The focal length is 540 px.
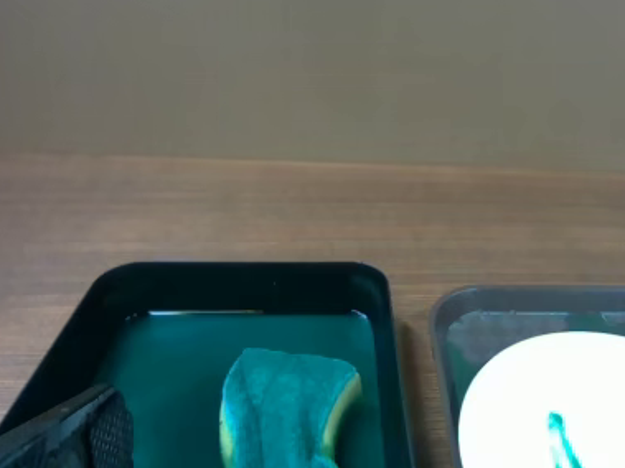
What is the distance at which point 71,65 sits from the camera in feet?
1.90

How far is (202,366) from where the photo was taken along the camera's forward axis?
0.34 m

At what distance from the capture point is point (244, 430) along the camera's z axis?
0.27 m

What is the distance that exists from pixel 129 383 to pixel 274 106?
0.34 metres

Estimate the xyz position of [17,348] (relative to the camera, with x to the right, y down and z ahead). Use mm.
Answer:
(-181, 71, 367)

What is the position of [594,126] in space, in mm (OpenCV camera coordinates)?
(319, -123, 564)

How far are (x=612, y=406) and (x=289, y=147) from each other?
42.2 centimetres

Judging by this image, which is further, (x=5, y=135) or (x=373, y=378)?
(x=5, y=135)

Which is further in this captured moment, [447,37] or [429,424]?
[447,37]

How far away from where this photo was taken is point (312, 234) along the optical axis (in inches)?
18.87

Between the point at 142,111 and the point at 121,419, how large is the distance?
54.4 centimetres

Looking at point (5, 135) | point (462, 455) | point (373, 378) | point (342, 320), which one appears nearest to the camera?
point (462, 455)

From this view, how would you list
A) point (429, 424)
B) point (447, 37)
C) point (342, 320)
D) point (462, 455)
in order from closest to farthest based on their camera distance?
point (462, 455), point (429, 424), point (342, 320), point (447, 37)

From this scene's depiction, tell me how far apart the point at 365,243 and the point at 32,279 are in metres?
0.25

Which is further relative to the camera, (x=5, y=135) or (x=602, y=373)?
(x=5, y=135)

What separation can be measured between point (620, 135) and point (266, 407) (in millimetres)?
516

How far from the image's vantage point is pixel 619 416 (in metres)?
0.29

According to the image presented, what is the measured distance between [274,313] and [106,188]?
10.60 inches

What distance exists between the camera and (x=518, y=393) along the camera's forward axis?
0.970 ft

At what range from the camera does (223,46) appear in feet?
1.82

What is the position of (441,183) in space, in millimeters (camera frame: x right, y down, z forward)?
(140, -55, 567)

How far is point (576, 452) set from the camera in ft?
0.89

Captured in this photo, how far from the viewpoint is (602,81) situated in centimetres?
53.8
